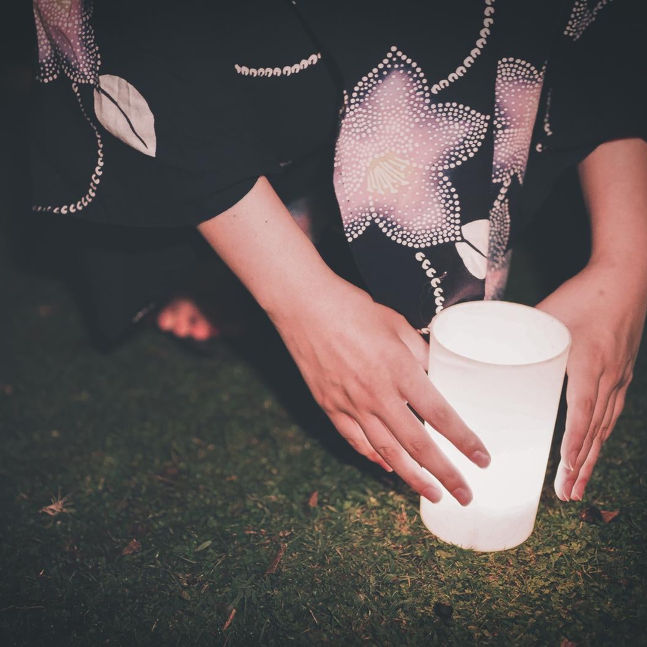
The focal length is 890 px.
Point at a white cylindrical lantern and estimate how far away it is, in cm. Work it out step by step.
Pixel: (499, 412)
Edges: (487, 550), (503, 301)
Span in the image = sqrt((503 - 487)**2 + (550 - 301)**2) = 250 px
Actual span ~ 18.0 cm
Distance = focal length * actual span / span in the image = 890 * 18.0 / 250 = 64.1 cm
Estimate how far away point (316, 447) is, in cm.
88.1
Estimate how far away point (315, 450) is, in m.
0.88
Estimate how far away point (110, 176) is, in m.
0.71
